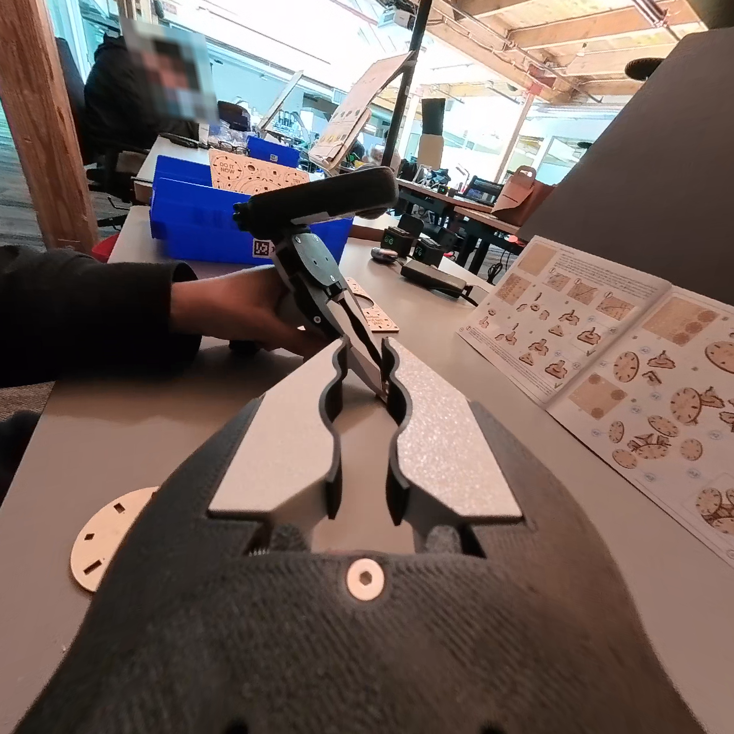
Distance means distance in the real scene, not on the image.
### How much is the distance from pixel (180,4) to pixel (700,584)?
7160 mm

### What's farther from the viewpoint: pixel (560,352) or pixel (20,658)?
pixel (560,352)

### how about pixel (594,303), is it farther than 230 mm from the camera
yep

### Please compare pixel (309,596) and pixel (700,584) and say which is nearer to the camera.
pixel (309,596)

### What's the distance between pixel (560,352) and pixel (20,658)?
453 mm

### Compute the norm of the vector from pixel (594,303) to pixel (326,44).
6606 mm

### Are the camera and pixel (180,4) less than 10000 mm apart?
yep

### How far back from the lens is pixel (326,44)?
4721 mm

